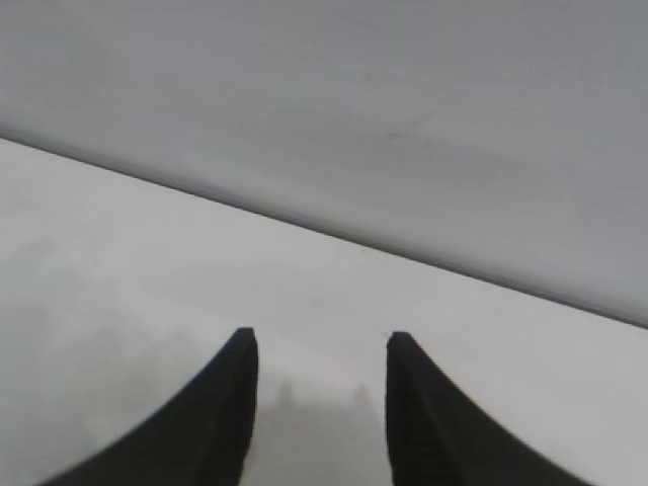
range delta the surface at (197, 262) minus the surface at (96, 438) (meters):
0.058
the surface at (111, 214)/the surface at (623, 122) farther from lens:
surface at (111, 214)
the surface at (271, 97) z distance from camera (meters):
0.297
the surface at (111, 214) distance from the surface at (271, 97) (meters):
0.134
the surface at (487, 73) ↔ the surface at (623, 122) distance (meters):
0.065
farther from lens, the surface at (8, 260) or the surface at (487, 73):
surface at (8, 260)
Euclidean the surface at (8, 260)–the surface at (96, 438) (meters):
0.127
